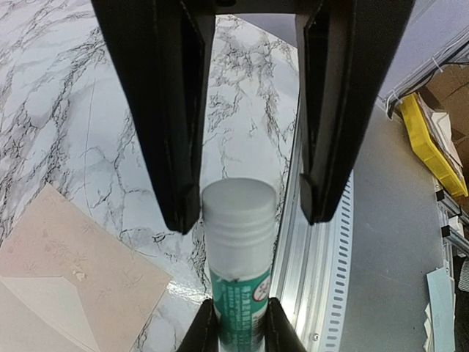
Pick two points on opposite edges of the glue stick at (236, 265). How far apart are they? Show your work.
Physical size: about 1.7 cm
Edges: (209, 265), (270, 265)
Apparent size = 270 - 209 = 61 px
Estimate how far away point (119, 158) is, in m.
0.248
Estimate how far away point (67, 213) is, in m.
0.202
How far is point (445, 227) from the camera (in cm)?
48.9
